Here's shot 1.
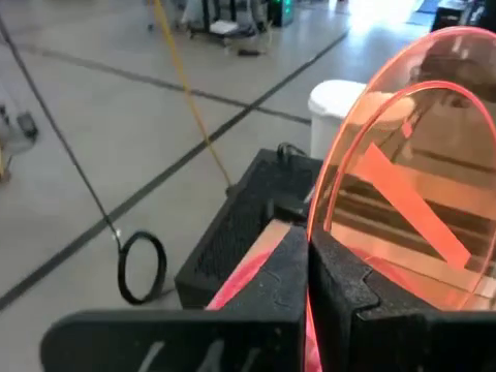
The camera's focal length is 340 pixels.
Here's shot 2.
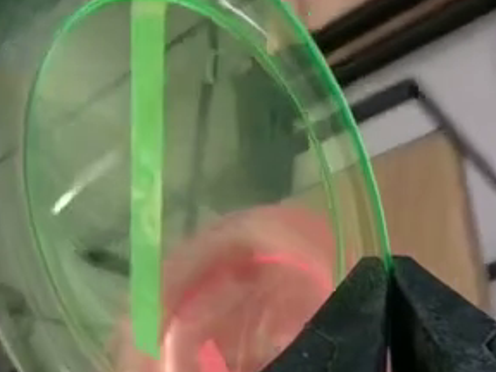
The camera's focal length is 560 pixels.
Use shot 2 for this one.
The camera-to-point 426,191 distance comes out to 0.19 m.
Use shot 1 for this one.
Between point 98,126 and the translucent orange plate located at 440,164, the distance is 2.76 m.
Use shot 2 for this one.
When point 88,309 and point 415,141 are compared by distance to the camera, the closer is point 88,309.
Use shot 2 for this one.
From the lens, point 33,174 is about 0.18 m away.
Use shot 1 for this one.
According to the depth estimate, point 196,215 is 1.83 m from the camera.
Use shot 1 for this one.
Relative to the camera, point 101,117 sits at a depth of 2.70 m.
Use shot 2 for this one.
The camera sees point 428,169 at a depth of 0.19 m.
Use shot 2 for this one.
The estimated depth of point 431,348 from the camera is 0.07 m.
